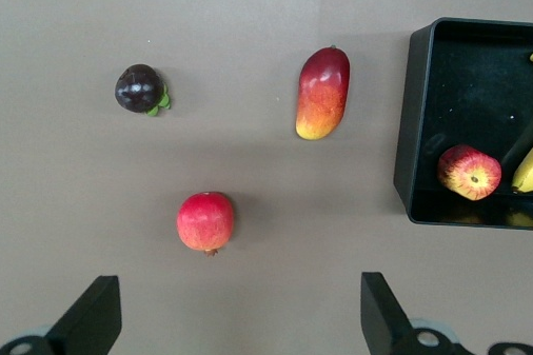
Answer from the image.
Depth-wise, along the approach, the apple at 470,172 lies in front of the fingers by 0.347 m.
Relative to the gripper, the apple at 470,172 is on the right.
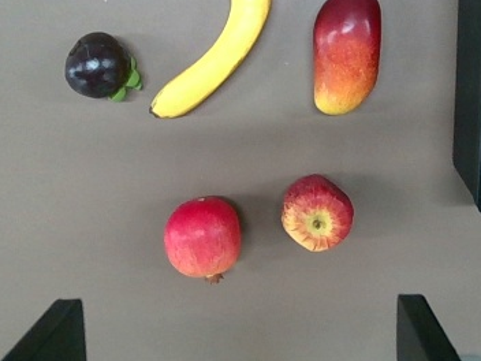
Depth-wise, along the approach, the banana at 205,75 lies in front of the fingers by 0.346 m.
Relative to the gripper, the banana at 205,75 is on the left.
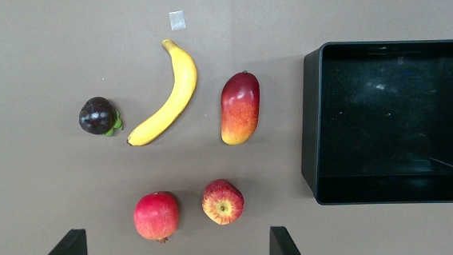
Depth-wise, along the approach, the small white scrap at 176,17 lies in front of the fingers by 0.377 m.
Relative to the gripper, the banana at 155,125 is on the left.
